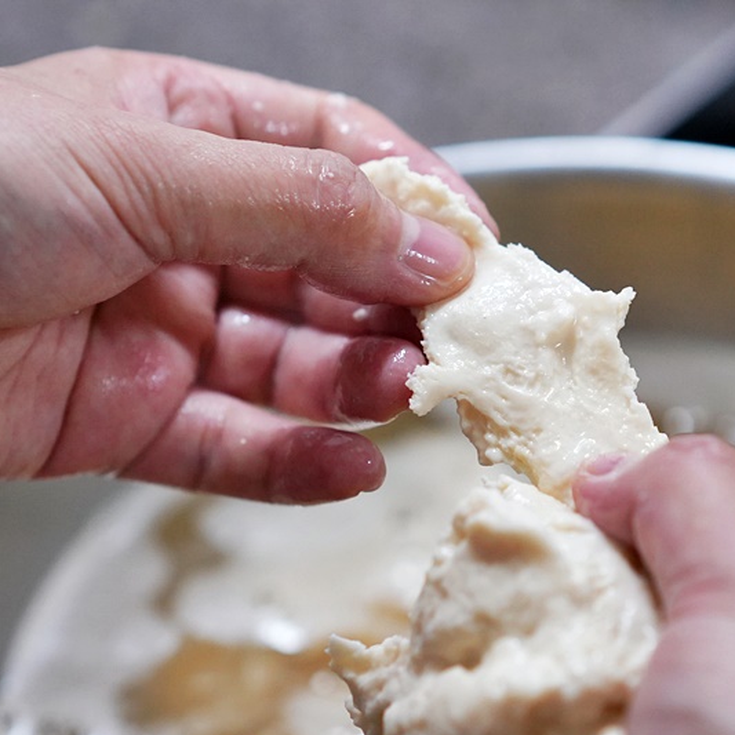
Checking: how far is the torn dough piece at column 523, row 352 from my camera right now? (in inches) 9.8 inches
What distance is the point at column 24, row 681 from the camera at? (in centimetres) 32.0 centimetres
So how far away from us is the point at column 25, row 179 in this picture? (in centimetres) 23.7 centimetres
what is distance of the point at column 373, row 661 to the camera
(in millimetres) 230 millimetres
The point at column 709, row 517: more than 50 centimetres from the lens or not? no
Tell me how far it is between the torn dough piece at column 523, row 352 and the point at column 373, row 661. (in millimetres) 55 millimetres
